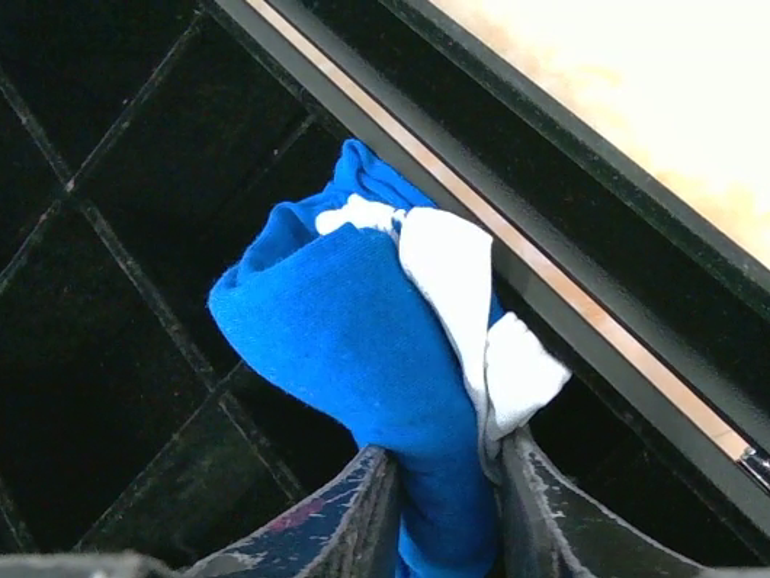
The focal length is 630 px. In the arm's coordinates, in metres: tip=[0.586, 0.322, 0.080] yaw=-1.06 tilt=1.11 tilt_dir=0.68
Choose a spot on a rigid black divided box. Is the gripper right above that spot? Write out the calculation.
Rigid black divided box: pixel (100, 384)
Going straight down, the gripper lands at: (454, 439)
Offset right in the image ~ -0.157 m
Offset up in the image ~ 0.026 m
Image right, in the arm's axes = (cos(yaw), sin(yaw)) = (cos(-1.06), sin(-1.06)) = (0.489, -0.872)
Image up, in the arm's axes = (-sin(yaw), cos(yaw)) = (0.872, 0.489)
Move = offset right * image right + offset up * image up = -0.157 * (0.489, -0.872) + 0.026 * (0.872, 0.489) = (-0.054, 0.150) m
Goal = tip + move = (0.586, 0.322) + (-0.054, 0.150) = (0.532, 0.472) m
Distance to move = sqrt((-0.054)**2 + 0.150**2) = 0.159 m
Lined up (within 0.02 m)? 0.159 >= 0.02, so no
